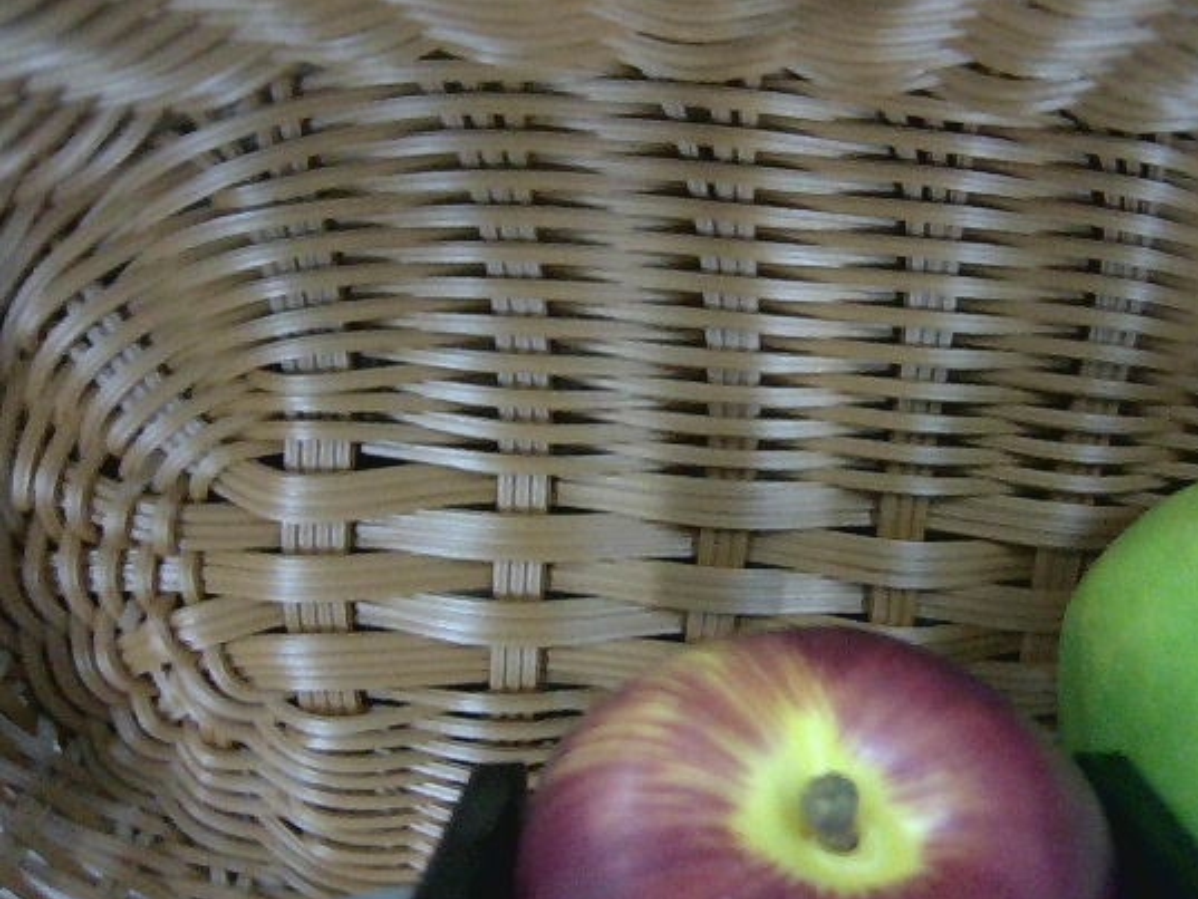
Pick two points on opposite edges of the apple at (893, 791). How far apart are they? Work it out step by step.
True span ≈ 7.2 cm
Edge pixels: (536, 791), (1092, 791)
Apparent span = 1092 - 536 = 556 px
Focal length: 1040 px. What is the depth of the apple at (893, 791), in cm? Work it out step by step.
Depth = focal length × true span / apparent span = 1040 × 7.2 / 556 = 13.5 cm
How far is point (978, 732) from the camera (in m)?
0.130
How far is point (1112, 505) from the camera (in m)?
0.188
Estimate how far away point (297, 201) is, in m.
0.158
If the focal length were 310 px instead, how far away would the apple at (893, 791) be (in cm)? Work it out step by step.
Depth = focal length × true span / apparent span = 310 × 7.2 / 556 = 4.0 cm
